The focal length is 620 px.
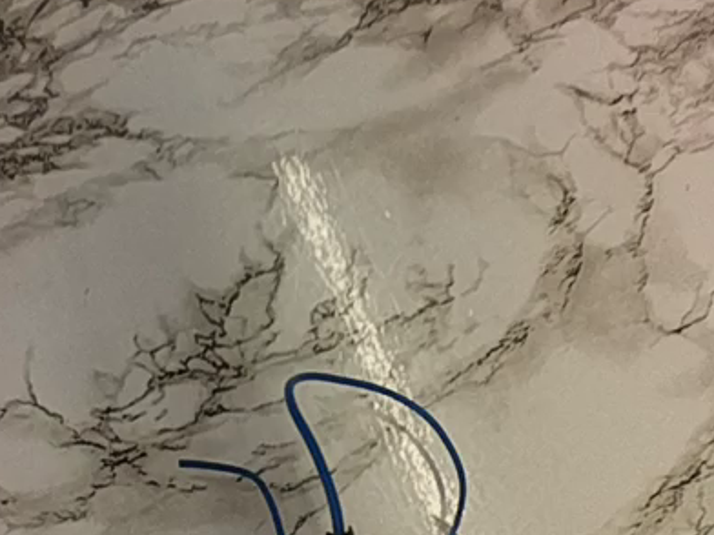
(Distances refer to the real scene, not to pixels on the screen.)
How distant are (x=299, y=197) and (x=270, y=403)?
0.223 ft

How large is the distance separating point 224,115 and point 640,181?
154 mm

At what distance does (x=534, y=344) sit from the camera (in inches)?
7.50

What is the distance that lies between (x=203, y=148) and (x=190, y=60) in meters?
0.04

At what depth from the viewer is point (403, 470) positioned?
0.584 feet

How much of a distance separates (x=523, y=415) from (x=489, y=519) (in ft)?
0.11

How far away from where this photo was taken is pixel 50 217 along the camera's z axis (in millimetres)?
198

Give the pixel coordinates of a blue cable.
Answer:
[410,404]

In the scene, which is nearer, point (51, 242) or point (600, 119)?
point (51, 242)

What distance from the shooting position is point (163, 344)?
187 mm

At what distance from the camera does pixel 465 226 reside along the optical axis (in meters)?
0.20

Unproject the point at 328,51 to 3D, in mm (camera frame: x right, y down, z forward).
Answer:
(-10, -81, 221)

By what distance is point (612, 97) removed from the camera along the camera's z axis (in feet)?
0.72

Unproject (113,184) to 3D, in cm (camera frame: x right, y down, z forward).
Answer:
(-8.5, -2.9, 20.2)

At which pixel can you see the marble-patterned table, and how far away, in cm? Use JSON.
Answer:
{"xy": [108, 73], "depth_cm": 21.6}

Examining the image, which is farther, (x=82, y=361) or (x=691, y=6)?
(x=691, y=6)

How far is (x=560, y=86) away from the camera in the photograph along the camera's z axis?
22.0 centimetres

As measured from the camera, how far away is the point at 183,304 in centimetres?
19.1
